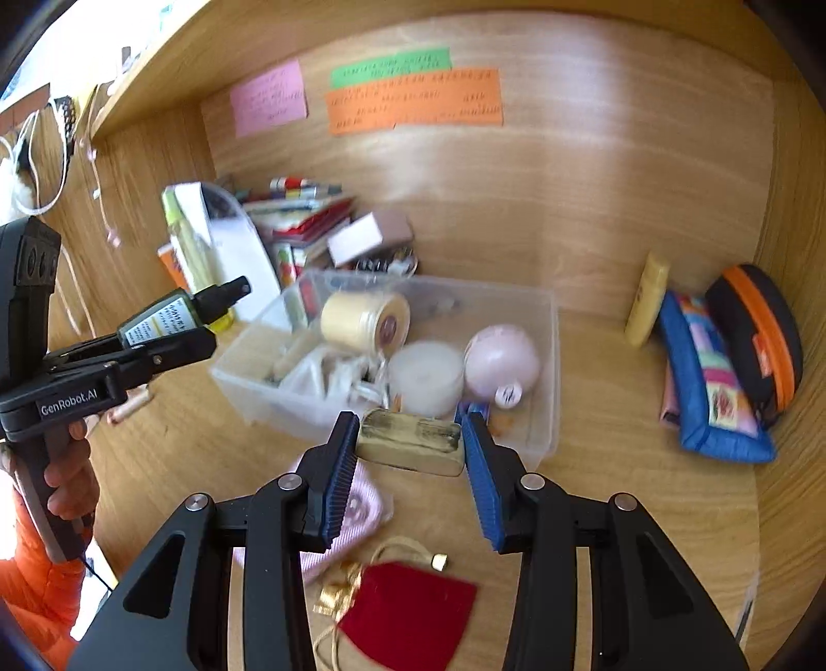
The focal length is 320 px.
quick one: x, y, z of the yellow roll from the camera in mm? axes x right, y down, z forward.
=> (-40, -20, 271)
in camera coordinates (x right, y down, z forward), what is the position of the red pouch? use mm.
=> (0, 159, 138)
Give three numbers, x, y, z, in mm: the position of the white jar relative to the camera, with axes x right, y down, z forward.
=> (15, 27, 253)
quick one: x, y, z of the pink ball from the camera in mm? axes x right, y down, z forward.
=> (69, 14, 230)
